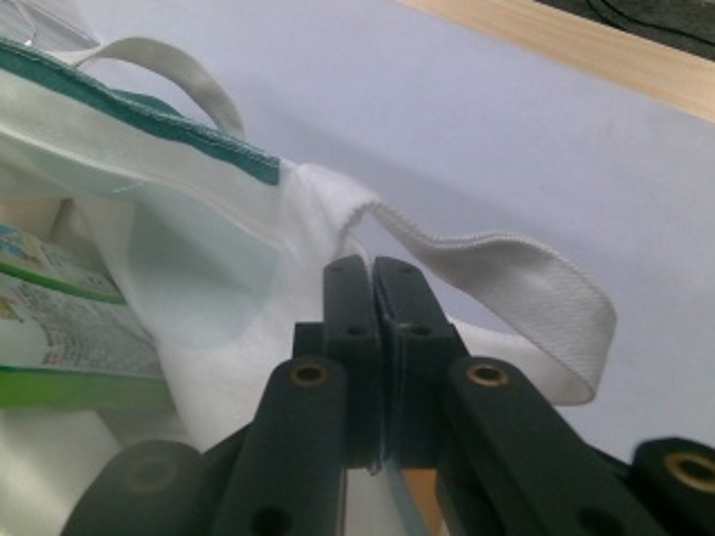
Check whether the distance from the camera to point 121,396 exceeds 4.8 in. Yes
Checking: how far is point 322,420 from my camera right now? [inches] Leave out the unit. 2.5
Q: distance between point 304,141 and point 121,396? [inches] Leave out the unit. 7.0
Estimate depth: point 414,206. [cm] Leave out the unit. 27.0
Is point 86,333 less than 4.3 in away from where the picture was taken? No
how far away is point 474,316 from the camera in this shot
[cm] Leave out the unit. 23.0
